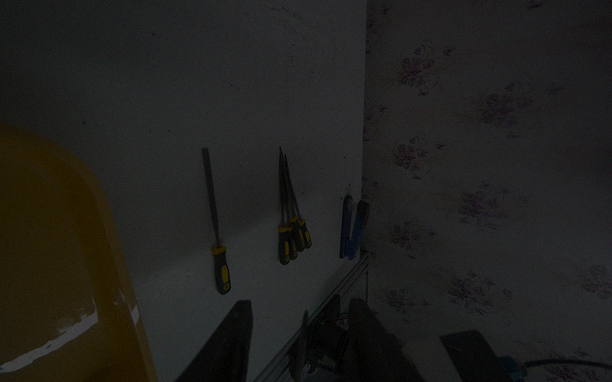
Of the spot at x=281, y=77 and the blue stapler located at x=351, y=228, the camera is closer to the spot at x=281, y=77.
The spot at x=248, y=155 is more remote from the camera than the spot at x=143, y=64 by 104 mm.
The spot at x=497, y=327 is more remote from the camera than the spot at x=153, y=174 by 357 mm.
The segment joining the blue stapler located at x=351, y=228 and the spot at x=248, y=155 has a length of 362 mm.
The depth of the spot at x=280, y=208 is 369 mm.
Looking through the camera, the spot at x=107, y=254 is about 151 mm away.
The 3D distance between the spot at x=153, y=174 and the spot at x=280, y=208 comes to 196 mm.
